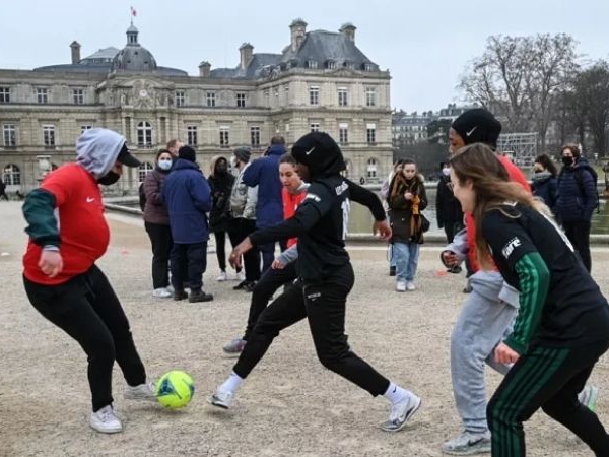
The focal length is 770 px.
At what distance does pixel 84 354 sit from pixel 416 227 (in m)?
4.60

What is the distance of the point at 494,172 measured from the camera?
3435mm

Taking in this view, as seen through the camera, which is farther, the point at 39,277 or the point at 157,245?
the point at 157,245

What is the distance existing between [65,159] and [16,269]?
6316cm

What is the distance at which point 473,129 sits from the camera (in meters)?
4.54

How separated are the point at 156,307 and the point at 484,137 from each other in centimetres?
533

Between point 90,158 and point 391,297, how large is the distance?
524 cm

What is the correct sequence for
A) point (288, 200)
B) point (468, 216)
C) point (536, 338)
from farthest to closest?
point (288, 200) → point (468, 216) → point (536, 338)

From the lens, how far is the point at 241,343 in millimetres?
6495

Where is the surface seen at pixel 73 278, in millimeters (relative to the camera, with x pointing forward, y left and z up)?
(4532, 1353, -294)

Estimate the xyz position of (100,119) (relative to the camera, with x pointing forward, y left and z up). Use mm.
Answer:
(74300, 19552, 10486)

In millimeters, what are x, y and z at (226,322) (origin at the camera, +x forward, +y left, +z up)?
(7854, 790, -955)

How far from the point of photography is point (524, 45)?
5902cm

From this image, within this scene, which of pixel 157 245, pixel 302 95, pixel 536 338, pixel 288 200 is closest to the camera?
pixel 536 338

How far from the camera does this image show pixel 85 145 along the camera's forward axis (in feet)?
15.3

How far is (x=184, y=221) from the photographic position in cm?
899

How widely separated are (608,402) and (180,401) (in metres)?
2.78

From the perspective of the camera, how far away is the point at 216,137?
7943 centimetres

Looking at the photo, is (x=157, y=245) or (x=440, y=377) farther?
(x=157, y=245)

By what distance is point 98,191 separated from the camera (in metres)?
4.70

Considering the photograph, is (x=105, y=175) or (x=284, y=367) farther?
(x=284, y=367)

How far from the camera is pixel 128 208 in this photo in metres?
26.5

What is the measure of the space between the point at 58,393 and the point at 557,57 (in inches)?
2299
